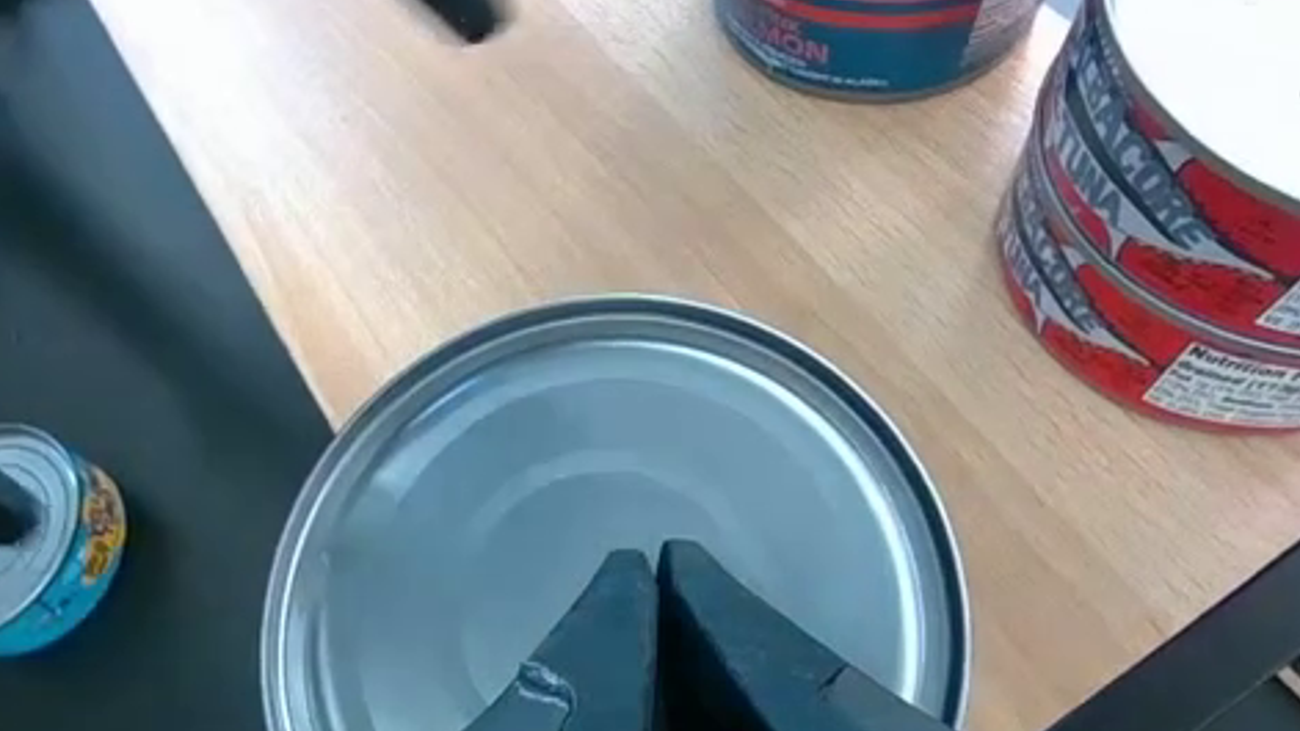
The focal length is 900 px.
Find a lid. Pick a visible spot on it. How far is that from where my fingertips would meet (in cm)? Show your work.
Where the fingertips would meet: pixel (681, 606), depth ≈ 10.9 cm
Lid: pixel (622, 423), depth ≈ 11.4 cm
Ahead = object depth − fingertip depth = 11.4 − 10.9 = 0.5 cm
Right of the fingertips ≈ -0.7 cm
Down from the fingertips ≈ -2.2 cm
Distance = √(ahead² + right² + down²) = √(0.5² + (-0.7)² + (-2.2)²) = 2.4 cm
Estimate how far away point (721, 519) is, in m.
0.11
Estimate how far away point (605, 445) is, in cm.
11.4
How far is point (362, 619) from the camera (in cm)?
11.0
